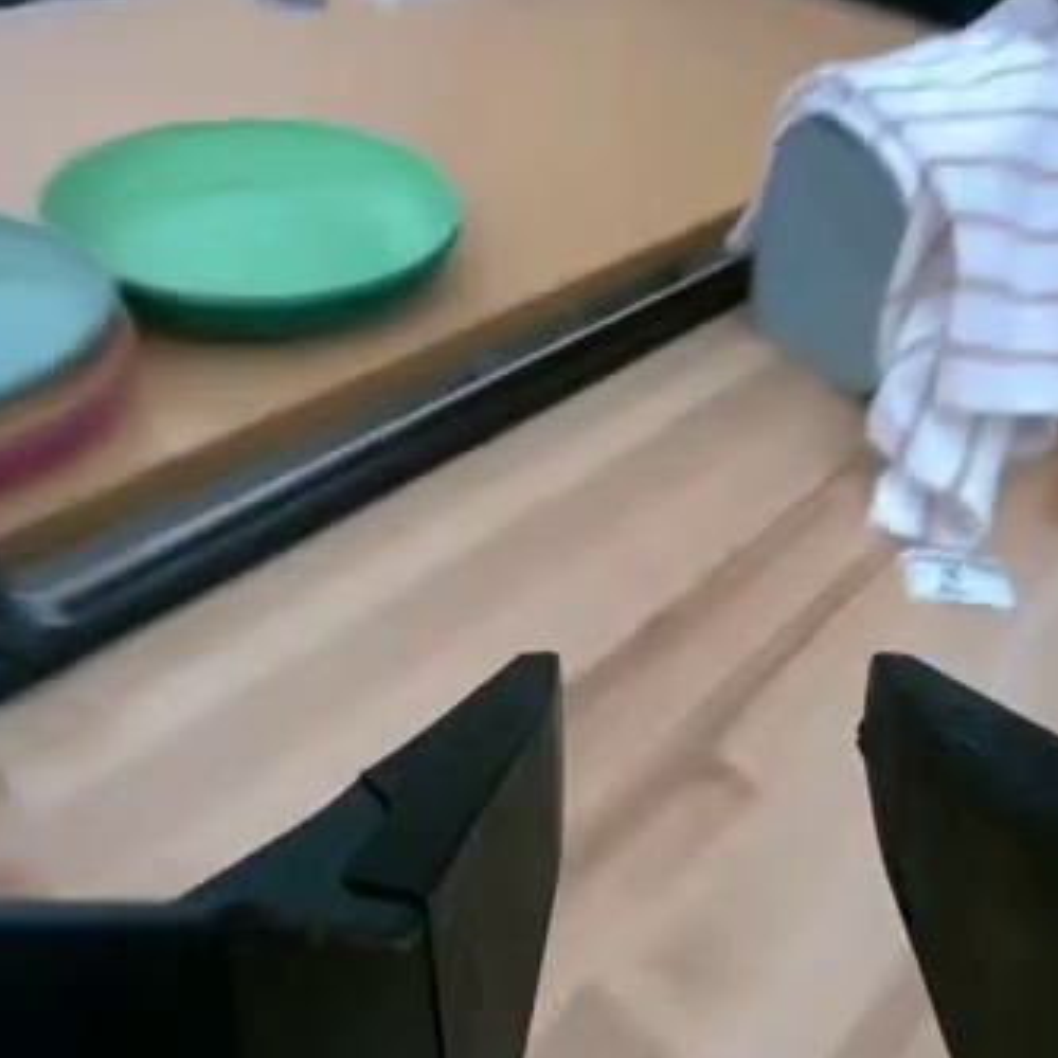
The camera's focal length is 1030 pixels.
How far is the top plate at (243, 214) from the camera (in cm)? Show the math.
Physical span ≈ 24.2 cm
Edge pixels: (46, 216), (455, 216)
Apparent span = 455 - 46 = 409 px
Depth = focal length · physical span / apparent span = 1030 · 24.2 / 409 = 60.9 cm
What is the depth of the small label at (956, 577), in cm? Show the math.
Physical span ≈ 5.4 cm
Edge pixels: (905, 573), (1013, 582)
Apparent span = √((1013 - 905)² + (582 - 573)²) = 108 px
Depth = focal length · physical span / apparent span = 1030 · 5.4 / 108 = 51.5 cm
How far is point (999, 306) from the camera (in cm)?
50.8
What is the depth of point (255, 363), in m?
0.57
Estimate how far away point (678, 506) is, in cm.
51.2
